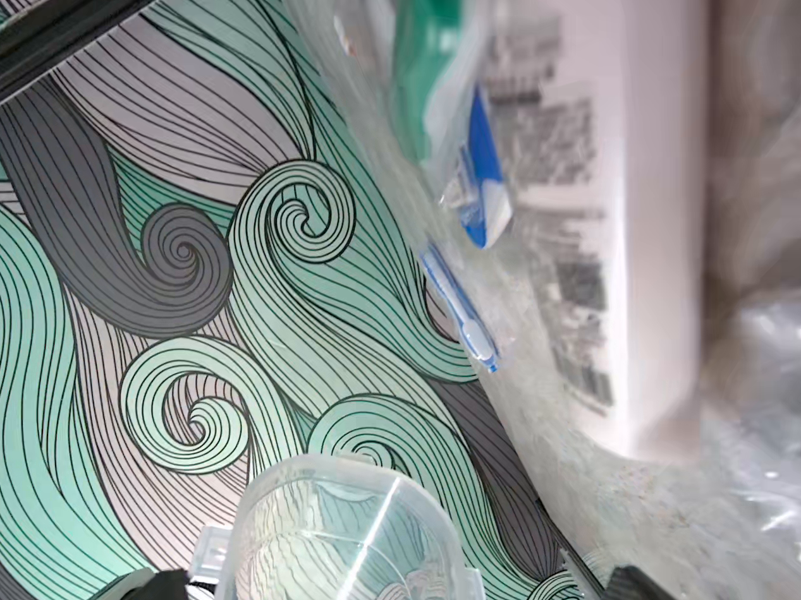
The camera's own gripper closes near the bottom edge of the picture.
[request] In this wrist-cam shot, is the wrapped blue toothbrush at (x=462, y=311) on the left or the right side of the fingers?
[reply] Right
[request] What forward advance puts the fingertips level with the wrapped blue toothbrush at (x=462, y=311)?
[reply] 247 mm
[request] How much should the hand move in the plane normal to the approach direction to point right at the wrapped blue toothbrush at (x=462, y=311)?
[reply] 56 mm right and 34 mm down
